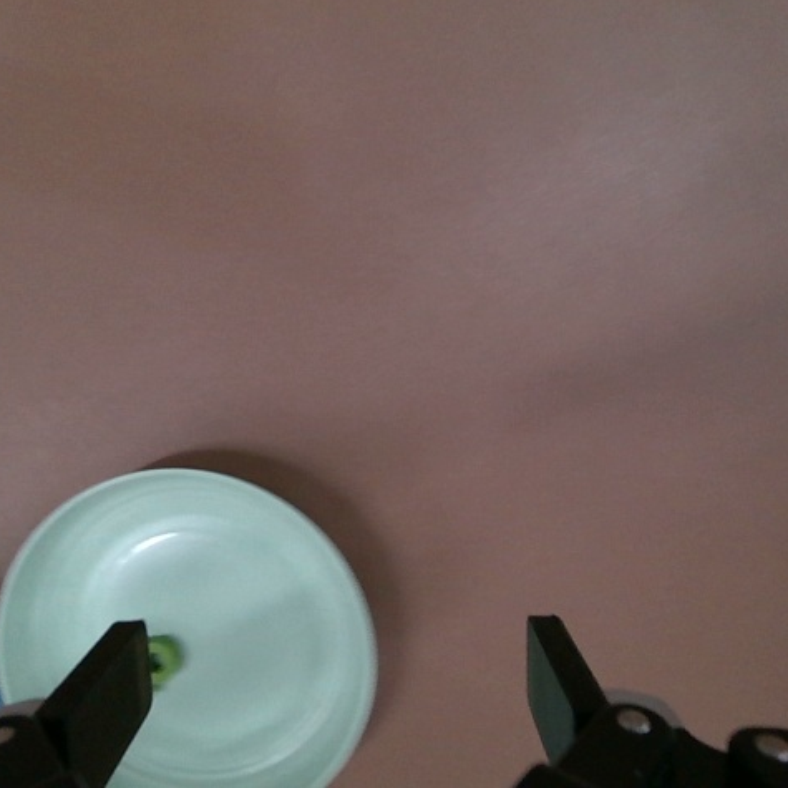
What distance lies between the green plate at (249, 601) and the tips of the gripper?
a) 200mm
b) 298mm
a) 200mm
